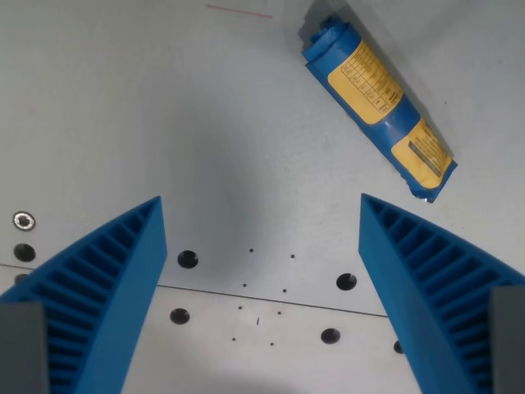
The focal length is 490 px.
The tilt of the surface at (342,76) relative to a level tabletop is 19°.
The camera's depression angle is 66°.
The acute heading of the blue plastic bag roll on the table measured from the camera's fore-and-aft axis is 42°.
